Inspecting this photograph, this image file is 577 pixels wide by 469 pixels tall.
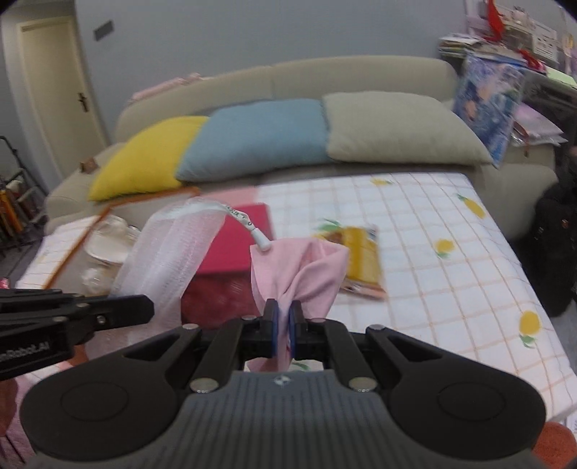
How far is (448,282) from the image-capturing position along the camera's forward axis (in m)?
0.33

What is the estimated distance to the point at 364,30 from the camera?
103.3cm

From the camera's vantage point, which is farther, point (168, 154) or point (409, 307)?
point (168, 154)

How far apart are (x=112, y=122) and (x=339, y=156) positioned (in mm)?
1653

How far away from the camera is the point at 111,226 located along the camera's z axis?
0.42 meters

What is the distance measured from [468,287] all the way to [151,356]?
385mm

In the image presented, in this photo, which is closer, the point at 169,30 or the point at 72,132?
the point at 169,30

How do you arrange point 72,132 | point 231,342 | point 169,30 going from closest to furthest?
point 231,342
point 169,30
point 72,132

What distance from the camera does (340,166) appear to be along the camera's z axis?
64.4cm

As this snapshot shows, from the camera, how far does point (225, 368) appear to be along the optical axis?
0.06 metres

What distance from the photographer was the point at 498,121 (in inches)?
21.27

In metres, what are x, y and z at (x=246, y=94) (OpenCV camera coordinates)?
(-0.184, -0.718, 1.153)

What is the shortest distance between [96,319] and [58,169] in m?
2.70

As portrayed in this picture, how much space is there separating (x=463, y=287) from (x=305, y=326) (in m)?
0.32

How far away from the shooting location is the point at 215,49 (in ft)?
3.79

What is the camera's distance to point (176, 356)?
6.7 centimetres

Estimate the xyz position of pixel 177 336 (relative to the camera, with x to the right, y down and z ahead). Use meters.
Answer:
(-0.037, 0.031, 0.083)

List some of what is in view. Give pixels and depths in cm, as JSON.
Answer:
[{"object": "checked tablecloth", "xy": [451, 289], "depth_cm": 32.0}, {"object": "yellow packet", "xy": [361, 260], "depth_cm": 34.3}, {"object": "pink cloth", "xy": [299, 271], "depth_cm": 16.2}]
